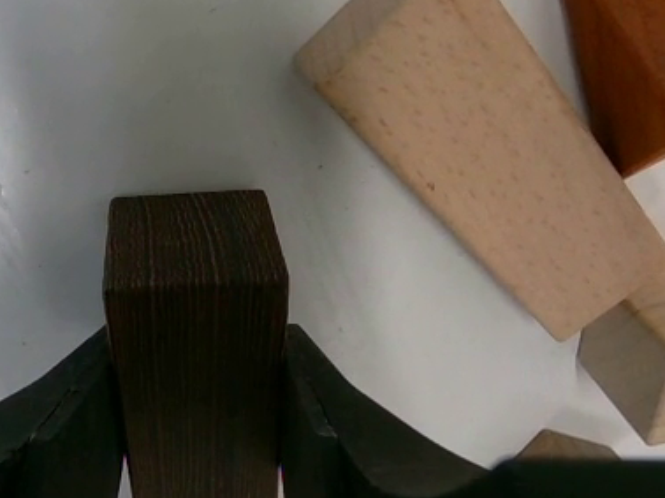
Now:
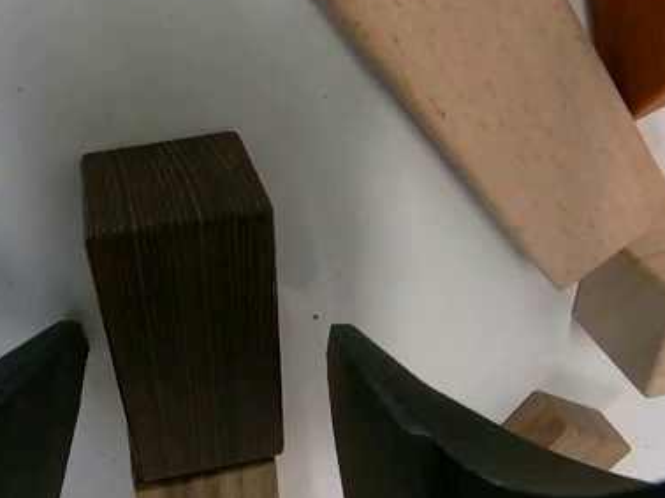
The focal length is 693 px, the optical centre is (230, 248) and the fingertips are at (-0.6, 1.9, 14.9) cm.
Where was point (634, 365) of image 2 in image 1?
[636, 413]
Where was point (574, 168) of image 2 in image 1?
[567, 229]
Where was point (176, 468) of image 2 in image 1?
out of view
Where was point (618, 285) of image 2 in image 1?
[619, 335]
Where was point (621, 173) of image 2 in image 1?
[614, 232]
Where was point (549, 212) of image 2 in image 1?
[544, 270]
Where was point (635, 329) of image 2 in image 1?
[636, 379]
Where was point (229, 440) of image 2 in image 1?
[224, 488]
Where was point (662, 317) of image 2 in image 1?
[661, 370]
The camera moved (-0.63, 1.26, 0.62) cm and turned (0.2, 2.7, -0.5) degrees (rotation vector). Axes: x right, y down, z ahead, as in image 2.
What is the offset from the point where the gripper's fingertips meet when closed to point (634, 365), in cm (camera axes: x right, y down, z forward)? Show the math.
In image 1: (636, 413)
Lens distortion: small
Corrected for the turn = (636, 413) rotated by (-0.2, -2.7, 0.5) degrees = (592, 415)
Shift in y = 415 − 365 = 50 px
Pixels from centre = 415 − 248 = 167 px
Depth = (focal length × move down − pixels from centre × move ahead) / shift = (693 × 1.26 − 167 × 0.62) / 50 = (873.18 − 103.54) / 50 = 769.64 / 50 = 15.4 cm
Right of the camera = (x − centre x) × depth / focal length = (634 − 230) × 15.4 / 693 = 9.0 cm
Down from the camera = (y − centre y) × depth / focal length = (365 − 248) × 15.4 / 693 = 2.6 cm
Offset = (right, down, depth) − fingertips = (9.0, 2.6, 15.4) − (-0.6, 1.9, 14.9) = (9.6, 0.7, 0.5) cm
If I closed now, would that point be between the fingertips? no
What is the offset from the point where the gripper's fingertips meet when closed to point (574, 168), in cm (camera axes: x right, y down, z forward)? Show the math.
In image 1: (567, 229)
Lens distortion: small
Corrected for the turn = (567, 229) rotated by (-0.2, -2.7, 0.5) degrees = (528, 235)
Shift in y = 235 − 168 = 67 px
Pixels from centre = 235 − 248 = -13 px
Depth = (focal length × move down − pixels from centre × move ahead) / shift = (693 × 1.26 − (-13) × 0.62) / 67 = (873.18 − (-8.06)) / 67 = 881.24 / 67 = 13.2 cm
Right of the camera = (x − centre x) × depth / focal length = (574 − 230) × 13.2 / 693 = 6.6 cm
Down from the camera = (y − centre y) × depth / focal length = (168 − 248) × 13.2 / 693 = -1.5 cm
Offset = (right, down, depth) − fingertips = (6.6, -1.5, 13.2) − (-0.6, 1.9, 14.9) = (7.2, -3.4, -1.7) cm
If I closed now, would that point be between the fingertips? no
